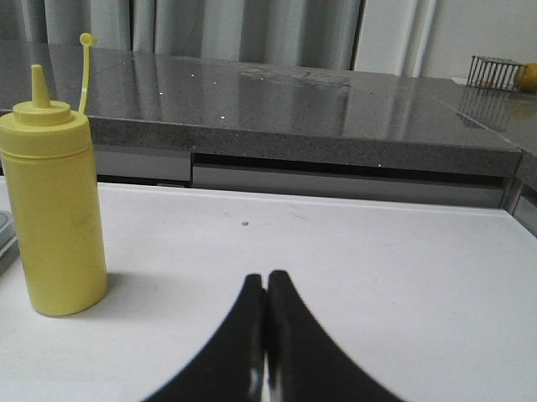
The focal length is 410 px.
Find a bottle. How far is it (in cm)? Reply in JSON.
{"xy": [45, 137], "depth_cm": 28.3}
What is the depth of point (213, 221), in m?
0.518
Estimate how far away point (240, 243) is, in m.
0.477
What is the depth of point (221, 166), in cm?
59.7
